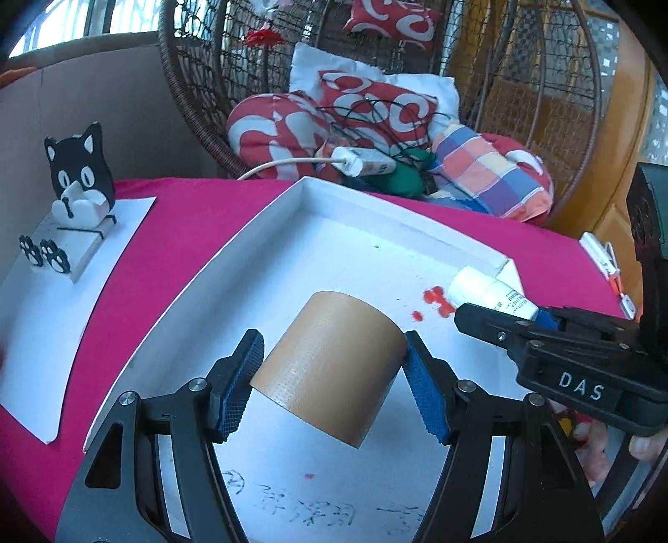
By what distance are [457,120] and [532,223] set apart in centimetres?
48.5

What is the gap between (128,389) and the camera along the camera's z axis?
0.10 metres

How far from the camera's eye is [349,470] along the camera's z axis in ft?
0.39

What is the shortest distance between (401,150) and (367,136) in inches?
4.05

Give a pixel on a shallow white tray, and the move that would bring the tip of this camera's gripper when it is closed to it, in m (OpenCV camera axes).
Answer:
[201, 284], offset (-0.084, -0.027, 0.023)

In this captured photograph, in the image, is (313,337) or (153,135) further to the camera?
(153,135)

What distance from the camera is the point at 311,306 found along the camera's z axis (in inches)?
3.90

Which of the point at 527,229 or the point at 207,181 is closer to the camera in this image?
the point at 207,181

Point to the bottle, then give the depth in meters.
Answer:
[489, 293], 0.136 meters

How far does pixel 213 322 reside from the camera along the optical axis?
0.17 meters

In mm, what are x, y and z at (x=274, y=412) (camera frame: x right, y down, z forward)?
(-34, 85, 139)

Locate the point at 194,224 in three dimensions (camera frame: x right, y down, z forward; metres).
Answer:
(-0.142, -0.051, 0.241)

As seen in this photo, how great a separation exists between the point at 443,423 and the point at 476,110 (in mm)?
950

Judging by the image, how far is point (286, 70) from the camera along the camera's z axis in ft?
1.88

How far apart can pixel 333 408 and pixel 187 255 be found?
0.660ft

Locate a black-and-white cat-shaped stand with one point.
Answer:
(79, 176)

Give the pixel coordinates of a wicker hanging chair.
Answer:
(543,84)

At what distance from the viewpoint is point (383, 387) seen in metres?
0.09

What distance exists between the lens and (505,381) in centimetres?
16.9

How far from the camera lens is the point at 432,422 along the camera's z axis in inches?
2.76

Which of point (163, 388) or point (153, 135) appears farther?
point (153, 135)
